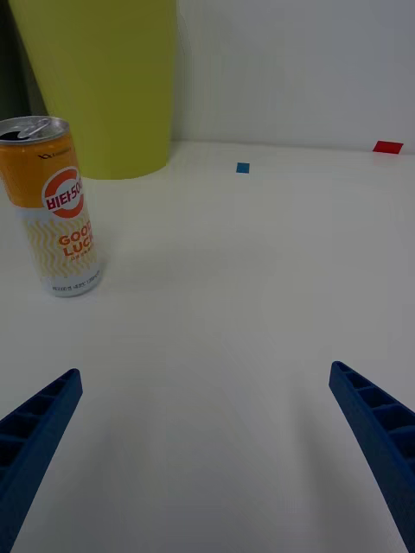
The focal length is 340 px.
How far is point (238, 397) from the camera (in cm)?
22.1
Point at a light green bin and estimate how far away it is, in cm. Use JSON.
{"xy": [101, 82], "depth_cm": 38.2}
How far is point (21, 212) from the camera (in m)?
0.234
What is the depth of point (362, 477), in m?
0.185
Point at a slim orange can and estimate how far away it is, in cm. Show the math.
Location: (54, 208)
Endpoints: (27, 117), (68, 296)
Span in pixels = sqrt((68 - 27)**2 + (296 - 117)**2) = 184 px
True span ~ 13.7 cm
Depth = focal length * true span / span in pixels = 340 * 13.7 / 184 = 25.3 cm
